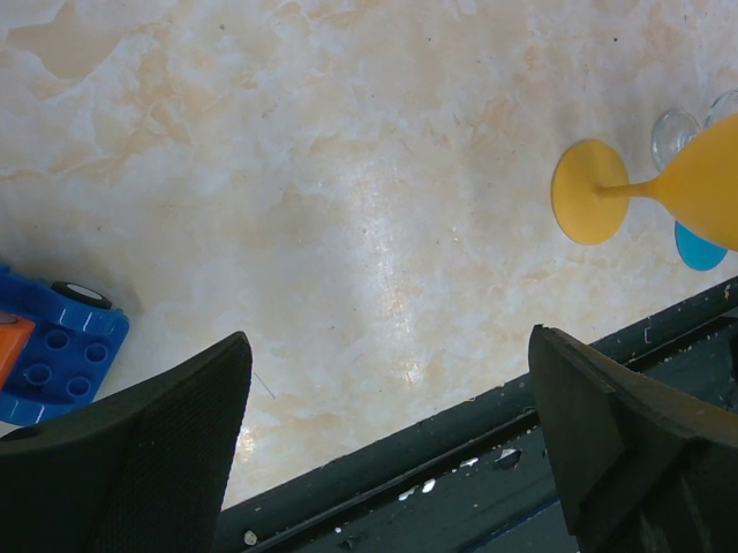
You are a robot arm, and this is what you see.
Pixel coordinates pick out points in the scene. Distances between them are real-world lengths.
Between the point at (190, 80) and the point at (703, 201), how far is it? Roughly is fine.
Approximately 26 cm
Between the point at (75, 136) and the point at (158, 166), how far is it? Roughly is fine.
Approximately 4 cm
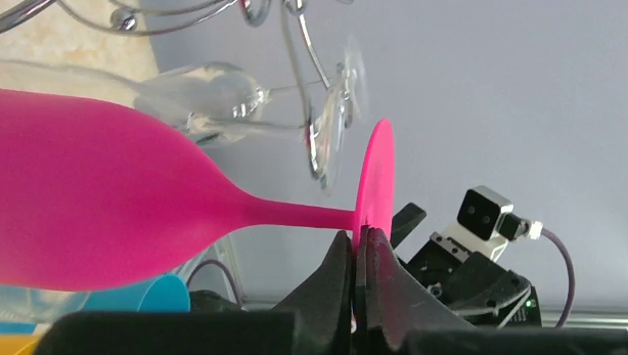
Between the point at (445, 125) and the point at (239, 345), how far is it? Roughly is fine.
Approximately 71 cm
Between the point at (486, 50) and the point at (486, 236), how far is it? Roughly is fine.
Approximately 35 cm
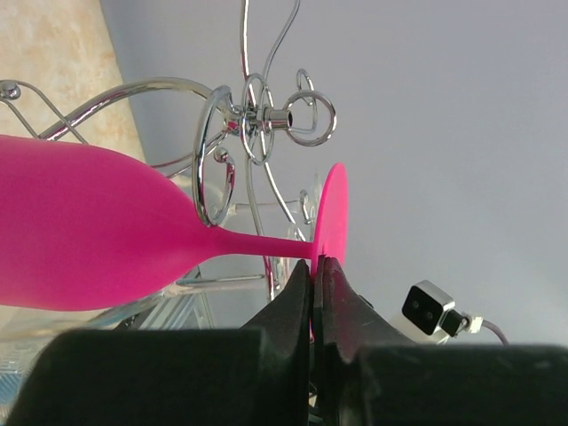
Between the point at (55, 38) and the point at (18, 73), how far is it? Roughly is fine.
Approximately 8 cm
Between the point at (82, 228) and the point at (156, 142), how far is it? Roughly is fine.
Approximately 59 cm
